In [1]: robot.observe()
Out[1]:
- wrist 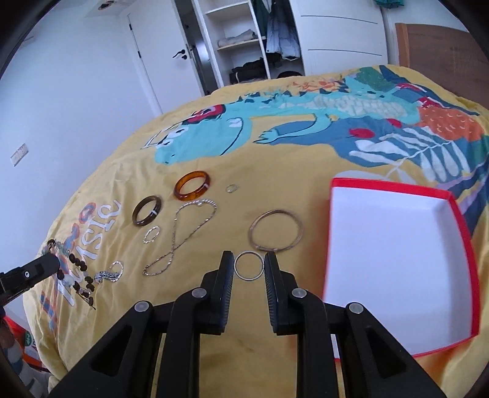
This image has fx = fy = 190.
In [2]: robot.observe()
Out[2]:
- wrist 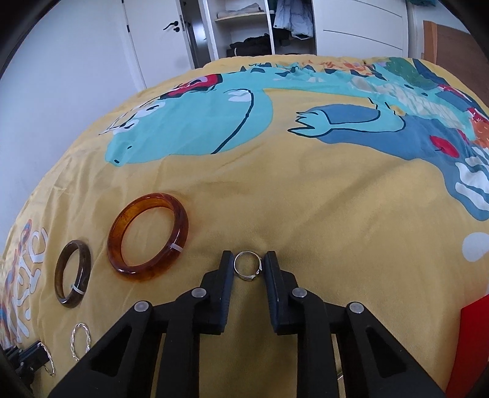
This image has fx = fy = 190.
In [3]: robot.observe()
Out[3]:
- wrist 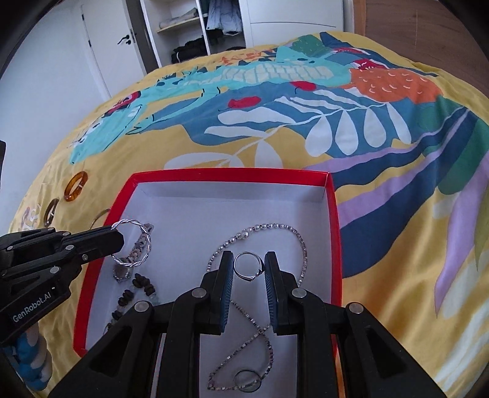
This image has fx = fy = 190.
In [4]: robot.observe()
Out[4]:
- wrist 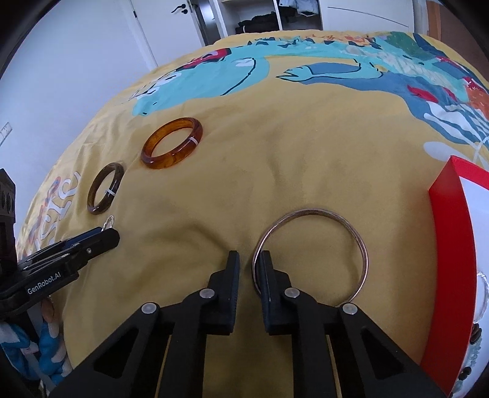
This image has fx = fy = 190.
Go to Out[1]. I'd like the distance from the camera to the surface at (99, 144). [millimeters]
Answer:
1338 millimeters
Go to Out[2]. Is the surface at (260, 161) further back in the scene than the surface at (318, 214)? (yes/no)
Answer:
yes
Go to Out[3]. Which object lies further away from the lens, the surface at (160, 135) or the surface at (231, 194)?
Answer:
the surface at (160, 135)
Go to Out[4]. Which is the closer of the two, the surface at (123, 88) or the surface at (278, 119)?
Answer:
the surface at (278, 119)
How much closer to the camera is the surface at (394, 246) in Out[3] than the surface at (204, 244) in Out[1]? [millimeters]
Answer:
130 millimeters
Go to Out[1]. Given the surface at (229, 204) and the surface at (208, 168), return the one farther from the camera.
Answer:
the surface at (208, 168)
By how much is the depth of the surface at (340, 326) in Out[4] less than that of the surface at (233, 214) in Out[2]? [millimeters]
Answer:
78 millimeters
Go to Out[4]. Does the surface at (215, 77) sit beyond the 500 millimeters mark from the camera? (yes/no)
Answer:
no
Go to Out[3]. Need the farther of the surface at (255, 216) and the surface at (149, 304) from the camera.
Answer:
the surface at (255, 216)
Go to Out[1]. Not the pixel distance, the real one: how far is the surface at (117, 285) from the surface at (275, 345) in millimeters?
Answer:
252 millimeters
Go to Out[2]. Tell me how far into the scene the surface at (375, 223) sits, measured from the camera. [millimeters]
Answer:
107 millimeters
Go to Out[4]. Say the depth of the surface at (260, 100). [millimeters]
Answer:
195 millimeters
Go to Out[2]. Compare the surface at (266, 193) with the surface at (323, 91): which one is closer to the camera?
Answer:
the surface at (266, 193)
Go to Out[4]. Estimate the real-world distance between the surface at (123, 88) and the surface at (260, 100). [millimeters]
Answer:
2058 millimeters
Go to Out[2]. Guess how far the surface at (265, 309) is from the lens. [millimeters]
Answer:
93 millimeters
